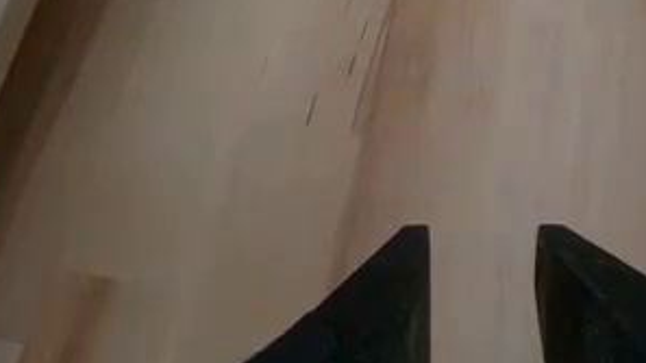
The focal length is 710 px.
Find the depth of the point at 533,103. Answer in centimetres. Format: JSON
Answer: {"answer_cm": 25}
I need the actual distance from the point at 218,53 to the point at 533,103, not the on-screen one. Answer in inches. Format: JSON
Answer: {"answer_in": 5}
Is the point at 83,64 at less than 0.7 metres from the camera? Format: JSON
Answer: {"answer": true}
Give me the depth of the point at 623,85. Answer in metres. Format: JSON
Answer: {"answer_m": 0.25}
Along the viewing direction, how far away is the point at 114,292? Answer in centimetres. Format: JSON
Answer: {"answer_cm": 25}
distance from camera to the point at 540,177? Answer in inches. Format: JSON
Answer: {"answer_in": 9}
